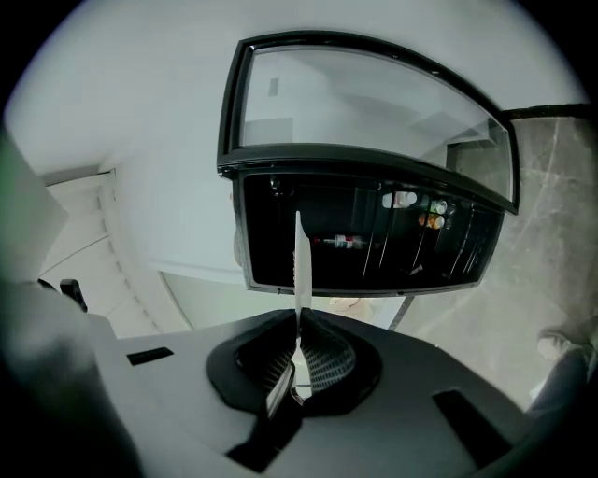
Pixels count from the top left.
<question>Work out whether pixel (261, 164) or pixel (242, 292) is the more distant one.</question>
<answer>Pixel (242, 292).</answer>
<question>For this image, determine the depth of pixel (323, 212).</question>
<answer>0.613 m.</answer>
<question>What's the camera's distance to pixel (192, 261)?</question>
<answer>0.885 m.</answer>
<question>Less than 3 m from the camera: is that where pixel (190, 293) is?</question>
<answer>Yes.</answer>
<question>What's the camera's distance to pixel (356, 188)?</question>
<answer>0.560 m.</answer>
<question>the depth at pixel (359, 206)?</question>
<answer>0.587 m.</answer>
